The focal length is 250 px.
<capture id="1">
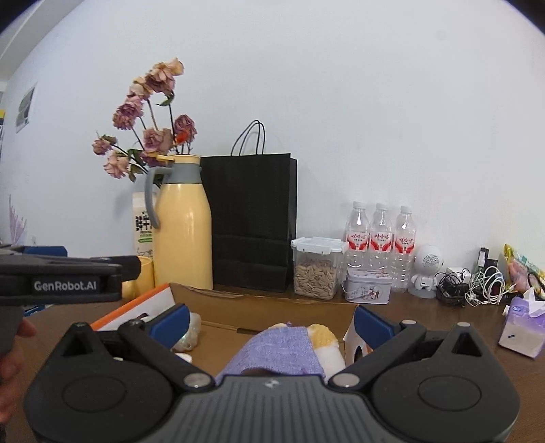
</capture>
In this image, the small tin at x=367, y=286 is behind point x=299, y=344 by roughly 27 centimeters.
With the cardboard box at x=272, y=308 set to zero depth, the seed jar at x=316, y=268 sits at 17 centimeters.
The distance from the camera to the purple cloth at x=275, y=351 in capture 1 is 25 centimeters.
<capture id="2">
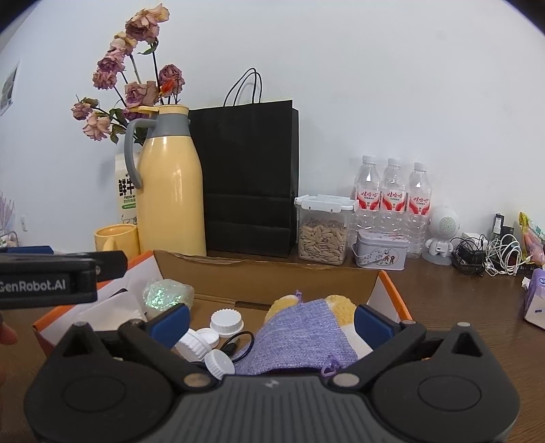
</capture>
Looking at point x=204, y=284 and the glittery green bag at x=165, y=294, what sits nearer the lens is the glittery green bag at x=165, y=294.
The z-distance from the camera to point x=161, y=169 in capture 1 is 47 centimeters.
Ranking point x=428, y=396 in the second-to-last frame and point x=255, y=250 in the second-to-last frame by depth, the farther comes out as point x=255, y=250 in the second-to-last frame.
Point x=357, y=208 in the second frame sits 51 centimeters from the camera.
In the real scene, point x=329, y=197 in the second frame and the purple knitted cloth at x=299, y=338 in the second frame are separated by 42 centimeters, point to point.
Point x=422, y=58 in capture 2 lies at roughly 42 centimeters from the camera.
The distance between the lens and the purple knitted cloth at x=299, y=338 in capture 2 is 19 centimeters.
